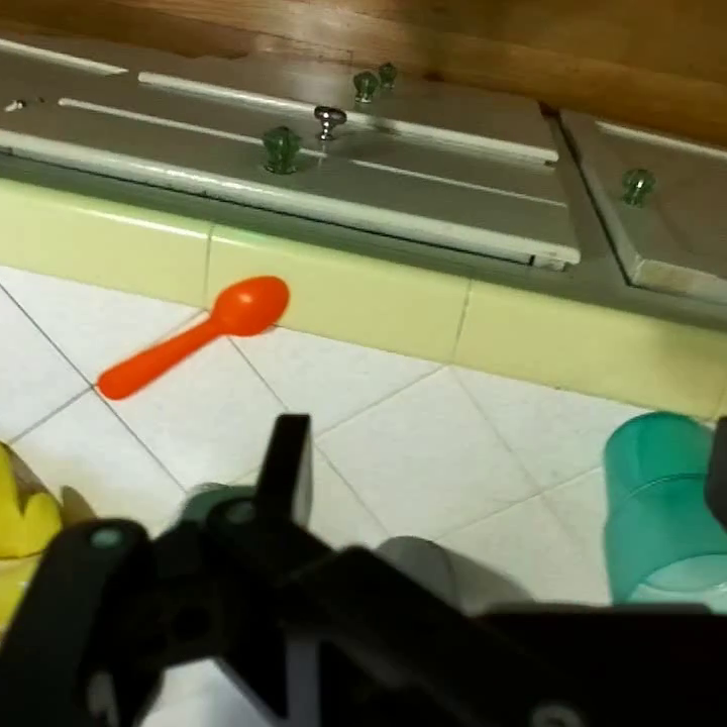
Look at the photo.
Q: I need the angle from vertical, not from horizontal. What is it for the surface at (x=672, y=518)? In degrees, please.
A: Around 3°.
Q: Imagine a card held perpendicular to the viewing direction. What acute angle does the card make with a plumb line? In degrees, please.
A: Around 61°.
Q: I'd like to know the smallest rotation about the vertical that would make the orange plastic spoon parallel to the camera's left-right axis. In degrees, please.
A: Around 31°.
